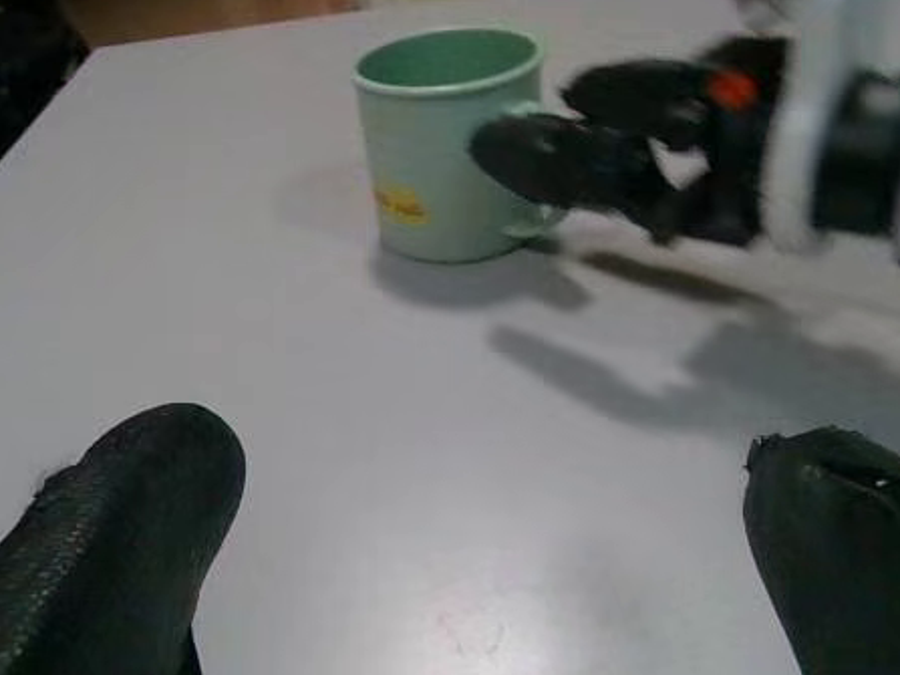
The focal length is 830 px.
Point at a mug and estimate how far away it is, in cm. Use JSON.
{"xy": [443, 144], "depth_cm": 32.6}
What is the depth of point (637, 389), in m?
0.292
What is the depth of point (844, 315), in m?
0.306
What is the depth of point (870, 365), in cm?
28.4
